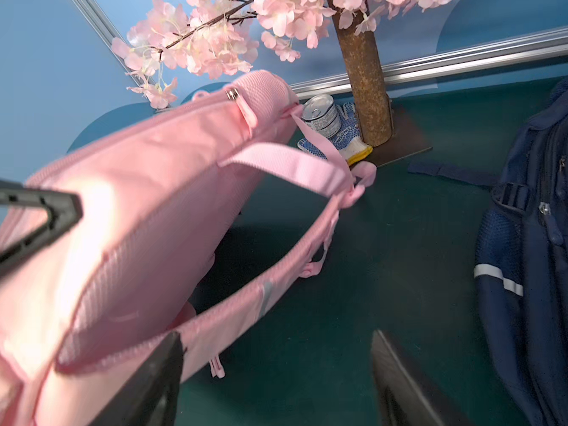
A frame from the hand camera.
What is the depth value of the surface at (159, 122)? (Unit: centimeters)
20.9 centimeters
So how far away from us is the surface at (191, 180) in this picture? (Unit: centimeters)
20.2 centimeters
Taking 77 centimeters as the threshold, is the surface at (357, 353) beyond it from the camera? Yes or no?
No
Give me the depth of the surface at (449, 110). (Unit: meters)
0.556 meters
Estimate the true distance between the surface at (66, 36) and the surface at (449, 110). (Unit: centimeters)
92.6 centimeters
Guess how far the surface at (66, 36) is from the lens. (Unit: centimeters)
68.8 centimeters
